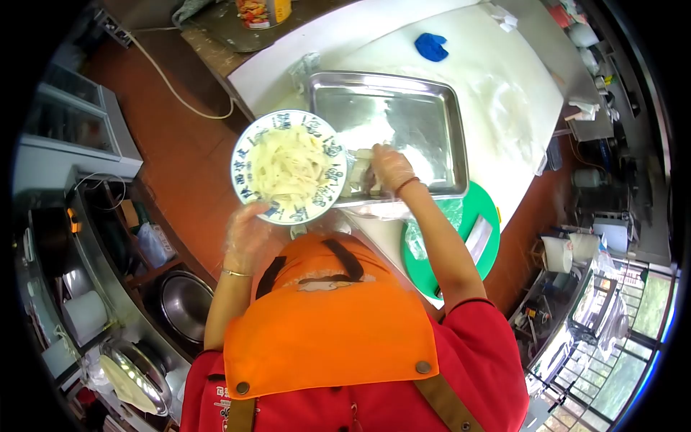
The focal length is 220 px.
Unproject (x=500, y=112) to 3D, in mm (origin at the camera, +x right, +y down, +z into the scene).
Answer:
(660, -461, 707)

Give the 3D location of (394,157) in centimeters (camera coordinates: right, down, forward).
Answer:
(9.7, -12.7, 44.5)

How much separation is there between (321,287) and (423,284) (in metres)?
0.47

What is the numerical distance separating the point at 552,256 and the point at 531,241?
333 mm

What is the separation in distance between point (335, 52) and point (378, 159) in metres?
0.39

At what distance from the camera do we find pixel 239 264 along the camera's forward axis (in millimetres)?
354

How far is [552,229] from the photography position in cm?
162.0

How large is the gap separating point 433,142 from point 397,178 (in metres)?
0.24

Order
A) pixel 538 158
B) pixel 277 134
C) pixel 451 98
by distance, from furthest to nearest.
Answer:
pixel 538 158, pixel 451 98, pixel 277 134

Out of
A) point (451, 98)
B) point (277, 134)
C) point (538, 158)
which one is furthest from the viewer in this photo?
point (538, 158)

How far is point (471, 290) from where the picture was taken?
1.111 feet

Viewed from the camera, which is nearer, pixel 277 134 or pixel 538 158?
pixel 277 134

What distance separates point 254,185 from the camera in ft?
1.19

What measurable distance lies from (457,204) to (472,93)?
0.51 metres

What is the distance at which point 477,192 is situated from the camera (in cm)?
64.6

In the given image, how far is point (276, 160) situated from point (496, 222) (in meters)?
0.74

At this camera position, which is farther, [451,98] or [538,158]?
[538,158]

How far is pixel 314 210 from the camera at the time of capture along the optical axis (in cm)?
38.5

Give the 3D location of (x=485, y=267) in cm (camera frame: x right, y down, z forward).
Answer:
(50.7, 17.9, 68.8)

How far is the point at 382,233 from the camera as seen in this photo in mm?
665

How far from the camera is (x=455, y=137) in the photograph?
1.843 feet

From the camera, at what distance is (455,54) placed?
0.67 meters
